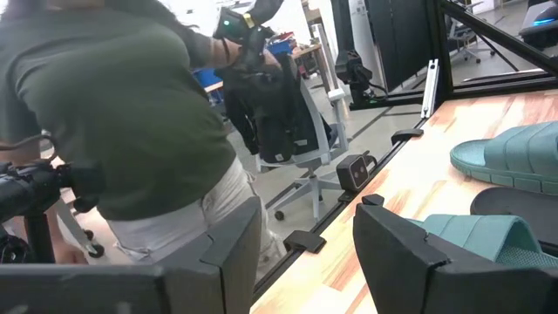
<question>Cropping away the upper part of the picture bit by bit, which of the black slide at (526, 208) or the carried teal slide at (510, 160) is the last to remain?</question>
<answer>the black slide</answer>
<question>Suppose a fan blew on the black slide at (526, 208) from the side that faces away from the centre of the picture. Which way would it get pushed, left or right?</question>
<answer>left</answer>
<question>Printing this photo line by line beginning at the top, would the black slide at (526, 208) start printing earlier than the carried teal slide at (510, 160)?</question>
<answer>no</answer>
